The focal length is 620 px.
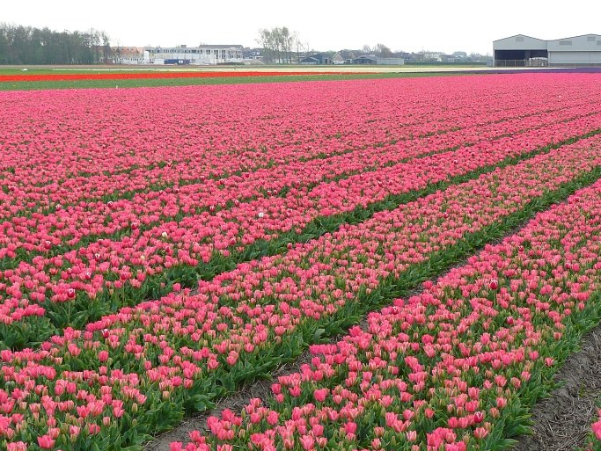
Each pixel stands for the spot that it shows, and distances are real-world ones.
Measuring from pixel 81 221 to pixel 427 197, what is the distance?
6.32 meters

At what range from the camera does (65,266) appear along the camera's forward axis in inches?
312

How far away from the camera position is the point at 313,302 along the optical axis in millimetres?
6747

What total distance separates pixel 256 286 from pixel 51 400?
3139 mm

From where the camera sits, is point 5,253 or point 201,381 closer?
point 201,381

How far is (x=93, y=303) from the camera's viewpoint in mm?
6837

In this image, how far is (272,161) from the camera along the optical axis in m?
15.9

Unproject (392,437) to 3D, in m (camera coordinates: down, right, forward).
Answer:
(1.50, 0.65, 4.35)

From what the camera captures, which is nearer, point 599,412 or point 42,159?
point 599,412

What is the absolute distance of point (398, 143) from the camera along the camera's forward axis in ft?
62.2

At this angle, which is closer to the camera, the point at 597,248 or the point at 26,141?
the point at 597,248

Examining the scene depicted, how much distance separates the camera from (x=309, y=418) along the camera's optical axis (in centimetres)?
468

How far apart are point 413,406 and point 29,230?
675 centimetres

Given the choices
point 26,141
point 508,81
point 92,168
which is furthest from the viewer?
point 508,81

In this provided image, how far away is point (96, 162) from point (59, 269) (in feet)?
26.2

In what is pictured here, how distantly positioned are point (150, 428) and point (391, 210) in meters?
7.51

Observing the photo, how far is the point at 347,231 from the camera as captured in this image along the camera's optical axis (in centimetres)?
978

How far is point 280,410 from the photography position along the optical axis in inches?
192

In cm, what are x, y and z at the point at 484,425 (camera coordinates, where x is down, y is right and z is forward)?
(147, 135, 448)

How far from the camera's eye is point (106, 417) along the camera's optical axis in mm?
4480

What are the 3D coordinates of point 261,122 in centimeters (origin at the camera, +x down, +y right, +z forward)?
(-404, -151, 2452)

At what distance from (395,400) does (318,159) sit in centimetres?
1166

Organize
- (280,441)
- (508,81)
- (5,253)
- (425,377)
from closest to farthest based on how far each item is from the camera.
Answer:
(280,441) < (425,377) < (5,253) < (508,81)
